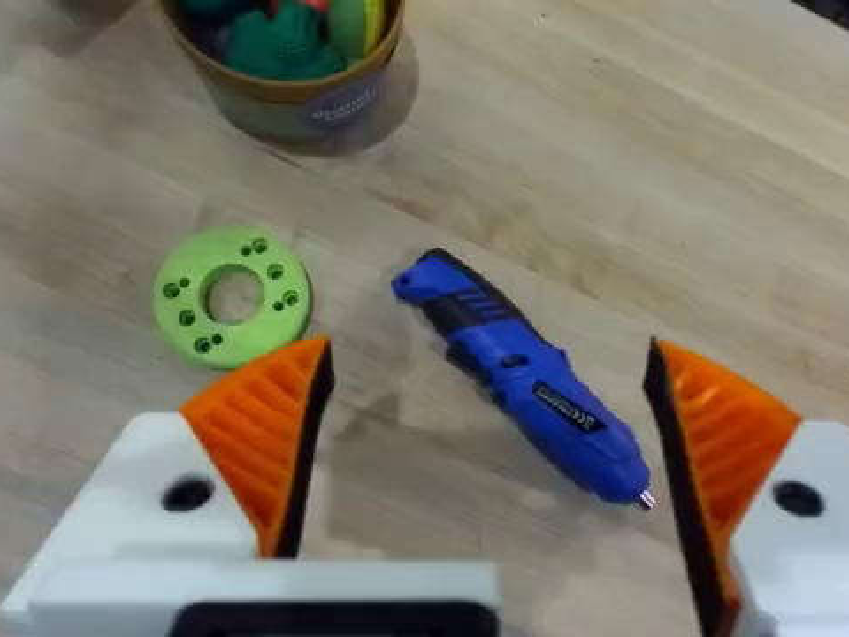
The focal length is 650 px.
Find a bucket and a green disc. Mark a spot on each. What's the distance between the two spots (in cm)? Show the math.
Bucket: at (292, 112), depth ≈ 38.3 cm
Green disc: at (225, 250), depth ≈ 40.3 cm
Difference in the image plane ≈ 9.3 cm
Depth difference = 40.3 − 38.3 = 2.0 cm
Total distance = √(difference in the image plane² + depth difference²) = √(9.3² + 2.0²) = 9.5 cm
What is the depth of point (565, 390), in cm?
40.0
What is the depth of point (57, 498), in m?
0.379
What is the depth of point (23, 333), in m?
0.391
